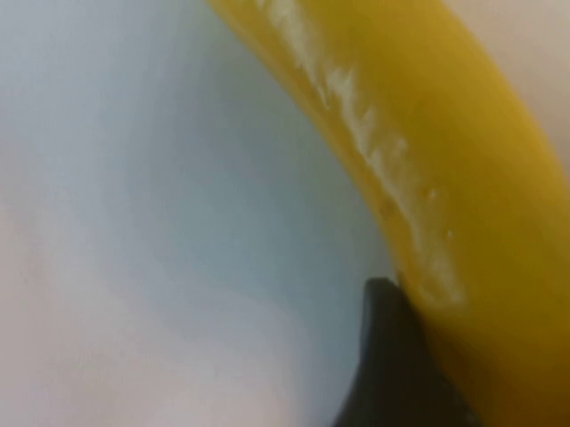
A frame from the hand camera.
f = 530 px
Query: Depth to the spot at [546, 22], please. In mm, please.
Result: 137 millimetres
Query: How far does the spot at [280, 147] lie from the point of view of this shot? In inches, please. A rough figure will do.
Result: 5 inches
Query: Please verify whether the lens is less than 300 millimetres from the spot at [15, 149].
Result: yes
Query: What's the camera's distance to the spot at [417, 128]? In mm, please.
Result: 105 millimetres
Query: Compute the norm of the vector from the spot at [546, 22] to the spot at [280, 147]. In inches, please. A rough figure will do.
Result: 3 inches
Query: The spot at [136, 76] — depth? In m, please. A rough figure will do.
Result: 0.15 metres
